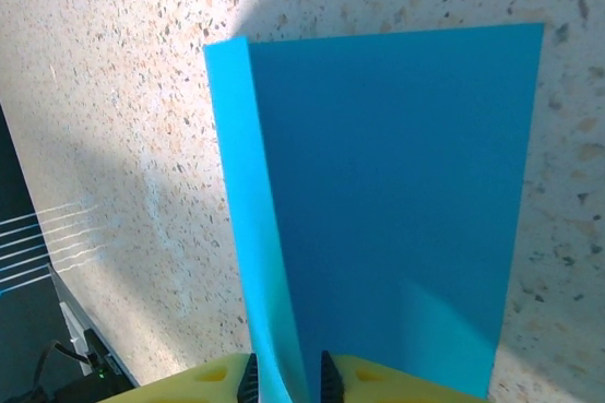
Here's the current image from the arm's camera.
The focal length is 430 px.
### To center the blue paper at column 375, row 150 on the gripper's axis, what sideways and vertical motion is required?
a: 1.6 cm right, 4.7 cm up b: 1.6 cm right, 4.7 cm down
a: 1.6 cm right, 4.7 cm up

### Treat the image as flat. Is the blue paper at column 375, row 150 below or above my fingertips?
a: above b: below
a: above

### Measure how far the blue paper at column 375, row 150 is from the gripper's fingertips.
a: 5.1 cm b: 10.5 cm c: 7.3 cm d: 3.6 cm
a: 5.1 cm

